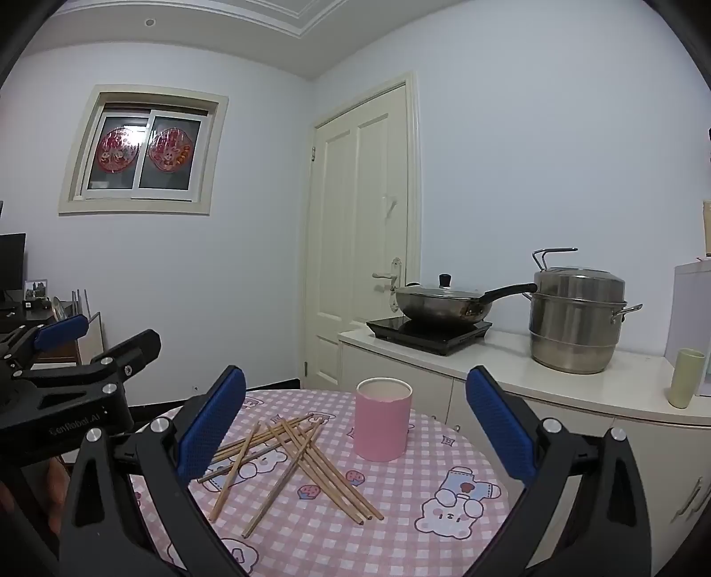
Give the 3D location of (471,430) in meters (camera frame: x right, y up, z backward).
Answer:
(0.259, -0.313, -0.510)

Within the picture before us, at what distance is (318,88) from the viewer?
5.742 feet

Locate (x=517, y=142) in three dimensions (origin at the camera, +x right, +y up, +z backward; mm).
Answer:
(625, 565, -808)

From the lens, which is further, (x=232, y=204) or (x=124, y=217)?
(x=232, y=204)

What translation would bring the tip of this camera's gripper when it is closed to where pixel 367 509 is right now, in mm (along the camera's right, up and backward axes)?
(14, -220, -115)

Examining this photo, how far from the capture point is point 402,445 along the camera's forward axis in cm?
35.4

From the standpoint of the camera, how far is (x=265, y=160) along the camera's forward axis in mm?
1660

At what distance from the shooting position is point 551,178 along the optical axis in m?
0.733

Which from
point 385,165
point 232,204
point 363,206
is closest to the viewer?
point 385,165

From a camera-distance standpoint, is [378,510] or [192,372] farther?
[192,372]

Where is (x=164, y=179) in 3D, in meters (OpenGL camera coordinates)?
(-1.183, 0.687, -1.309)

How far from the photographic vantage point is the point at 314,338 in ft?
5.971

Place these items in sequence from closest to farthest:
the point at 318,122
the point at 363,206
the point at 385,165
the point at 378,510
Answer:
the point at 378,510 → the point at 385,165 → the point at 363,206 → the point at 318,122

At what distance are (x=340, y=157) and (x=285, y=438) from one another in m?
1.602

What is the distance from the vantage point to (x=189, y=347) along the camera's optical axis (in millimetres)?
1445

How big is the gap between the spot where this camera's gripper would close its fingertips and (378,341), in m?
0.658

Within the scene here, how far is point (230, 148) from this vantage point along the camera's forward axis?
1.490 metres

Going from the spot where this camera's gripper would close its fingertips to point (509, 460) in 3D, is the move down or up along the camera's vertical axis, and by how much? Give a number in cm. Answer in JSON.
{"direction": "down", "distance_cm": 2.1}

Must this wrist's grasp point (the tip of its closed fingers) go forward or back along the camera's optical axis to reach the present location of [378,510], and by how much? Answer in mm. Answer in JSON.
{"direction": "forward", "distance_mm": 115}

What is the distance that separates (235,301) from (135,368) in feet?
5.418

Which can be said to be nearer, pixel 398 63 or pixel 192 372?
pixel 398 63

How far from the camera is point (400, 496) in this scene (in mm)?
266

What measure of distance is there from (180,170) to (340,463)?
5.909 feet

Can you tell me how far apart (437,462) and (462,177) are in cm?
103.7

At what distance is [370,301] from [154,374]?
4.522 feet

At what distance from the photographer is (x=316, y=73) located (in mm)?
1694

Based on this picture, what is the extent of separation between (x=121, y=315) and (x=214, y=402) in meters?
1.668
